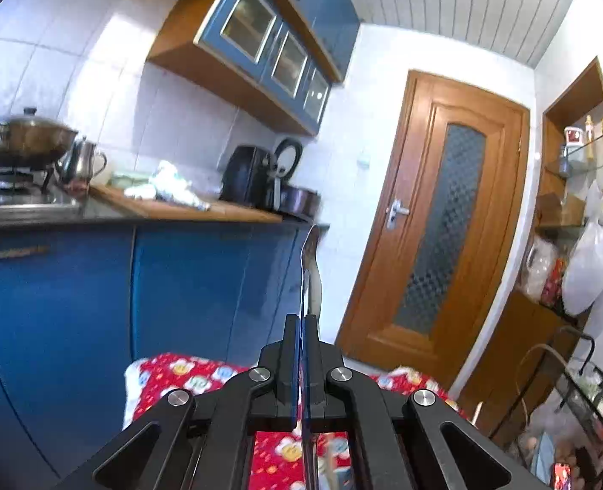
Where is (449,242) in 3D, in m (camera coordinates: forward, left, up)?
(1.338, -0.844, 0.023)

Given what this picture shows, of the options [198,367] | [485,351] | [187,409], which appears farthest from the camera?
[485,351]

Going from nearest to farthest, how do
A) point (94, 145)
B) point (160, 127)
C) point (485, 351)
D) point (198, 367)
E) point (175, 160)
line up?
point (198, 367), point (94, 145), point (160, 127), point (175, 160), point (485, 351)

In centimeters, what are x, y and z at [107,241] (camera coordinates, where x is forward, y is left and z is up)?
(41.4, 38.2, 1.0)

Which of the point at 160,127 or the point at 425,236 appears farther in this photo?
the point at 425,236

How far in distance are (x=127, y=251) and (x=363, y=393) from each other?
1.823ft

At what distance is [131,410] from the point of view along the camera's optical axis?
0.265m

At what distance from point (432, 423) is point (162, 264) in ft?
2.092

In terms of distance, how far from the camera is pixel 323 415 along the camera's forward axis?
2.56 inches

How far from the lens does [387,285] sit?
1.471 meters

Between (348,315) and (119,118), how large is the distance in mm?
1574

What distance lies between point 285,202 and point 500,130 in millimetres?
1413

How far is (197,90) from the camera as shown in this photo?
99.6cm

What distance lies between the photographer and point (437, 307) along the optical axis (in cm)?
137.8

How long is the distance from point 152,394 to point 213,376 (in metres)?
0.114

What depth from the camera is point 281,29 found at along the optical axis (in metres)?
0.884

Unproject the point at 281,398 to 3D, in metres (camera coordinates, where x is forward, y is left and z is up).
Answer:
(0.072, 0.006, -0.048)

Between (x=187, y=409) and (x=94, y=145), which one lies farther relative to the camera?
(x=94, y=145)

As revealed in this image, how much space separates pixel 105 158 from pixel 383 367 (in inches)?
70.56

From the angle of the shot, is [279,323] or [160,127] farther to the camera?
[279,323]

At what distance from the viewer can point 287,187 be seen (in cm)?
142.4

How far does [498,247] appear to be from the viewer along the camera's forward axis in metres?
1.218

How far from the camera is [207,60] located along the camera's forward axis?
0.722 m
